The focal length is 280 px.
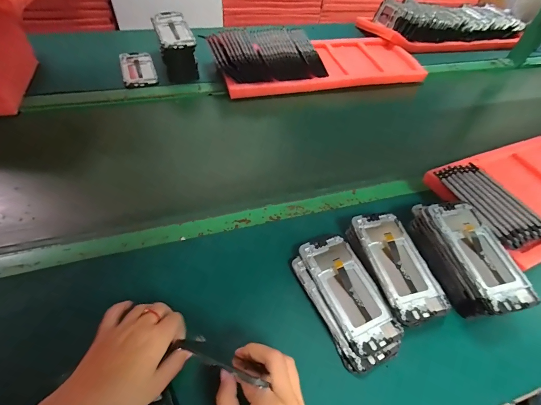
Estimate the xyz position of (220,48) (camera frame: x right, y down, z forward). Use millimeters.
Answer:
(-116, -354, 651)

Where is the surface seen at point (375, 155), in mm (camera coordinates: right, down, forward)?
(281, -126, 756)

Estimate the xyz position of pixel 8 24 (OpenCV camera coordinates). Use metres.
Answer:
(-0.486, -0.330, 0.523)

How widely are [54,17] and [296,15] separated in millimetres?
1208

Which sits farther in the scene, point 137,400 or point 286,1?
point 286,1

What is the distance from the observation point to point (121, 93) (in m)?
0.646

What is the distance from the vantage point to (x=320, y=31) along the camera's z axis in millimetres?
991

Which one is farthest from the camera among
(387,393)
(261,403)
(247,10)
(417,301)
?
(247,10)

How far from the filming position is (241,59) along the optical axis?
0.639 meters

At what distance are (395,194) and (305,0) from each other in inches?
62.73

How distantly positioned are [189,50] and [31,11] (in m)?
0.951

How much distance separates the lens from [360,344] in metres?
0.338

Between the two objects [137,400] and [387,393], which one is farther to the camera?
[387,393]

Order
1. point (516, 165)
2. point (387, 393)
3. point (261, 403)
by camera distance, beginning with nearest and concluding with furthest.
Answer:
point (261, 403), point (387, 393), point (516, 165)

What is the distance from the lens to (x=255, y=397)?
0.244m

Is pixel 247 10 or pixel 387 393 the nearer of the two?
pixel 387 393

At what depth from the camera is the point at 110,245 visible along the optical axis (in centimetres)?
40.4

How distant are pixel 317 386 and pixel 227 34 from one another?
78.3 cm

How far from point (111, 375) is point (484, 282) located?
0.431 metres

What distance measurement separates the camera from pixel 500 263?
37.9cm

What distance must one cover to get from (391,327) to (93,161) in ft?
2.041

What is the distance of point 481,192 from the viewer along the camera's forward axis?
45.5 centimetres

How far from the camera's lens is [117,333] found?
0.872 feet
